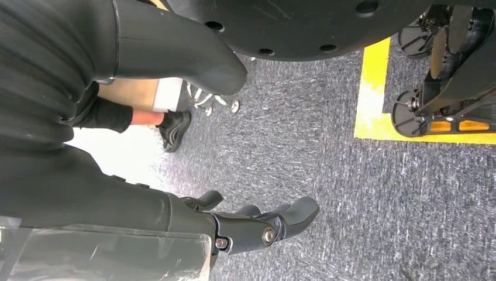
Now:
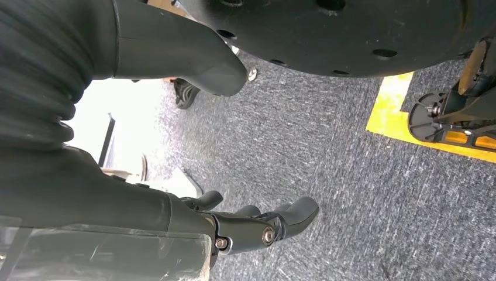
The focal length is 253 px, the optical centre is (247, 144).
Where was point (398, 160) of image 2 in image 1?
[391, 159]
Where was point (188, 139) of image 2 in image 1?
[180, 181]
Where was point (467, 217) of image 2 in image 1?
[472, 202]
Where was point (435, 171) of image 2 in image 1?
[429, 163]
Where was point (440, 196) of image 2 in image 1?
[440, 187]
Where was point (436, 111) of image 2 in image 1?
[415, 105]
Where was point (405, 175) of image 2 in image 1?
[402, 173]
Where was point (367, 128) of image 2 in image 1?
[355, 135]
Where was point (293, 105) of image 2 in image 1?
[280, 128]
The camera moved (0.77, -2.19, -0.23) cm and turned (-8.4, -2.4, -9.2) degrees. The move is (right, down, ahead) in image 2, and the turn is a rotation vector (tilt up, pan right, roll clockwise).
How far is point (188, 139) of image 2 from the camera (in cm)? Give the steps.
Match in image 1: (180, 181)
Lens distortion: small
With the camera's turn undone = (180, 181) rotated by (8.4, 2.4, 9.2) degrees = (190, 134)
Shift in y = 134 - 139 = -5 px, too small to triangulate
Depth ≈ 104.0 cm
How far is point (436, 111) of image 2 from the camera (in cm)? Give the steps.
Match in image 1: (415, 105)
Lens distortion: small
With the camera's turn undone = (415, 105) rotated by (8.4, 2.4, 9.2) degrees = (443, 95)
Shift in y = 95 - 111 = -16 px
Pixels from centre = 95 - 144 = -49 px
Depth = (focal length · move down - pixels from centre · move ahead) / shift = (253 · (-2.19) - (-49) · (-0.23)) / (-16) = (-554.07 - 11.27) / (-16) = -565.34 / (-16) = 35.3 cm
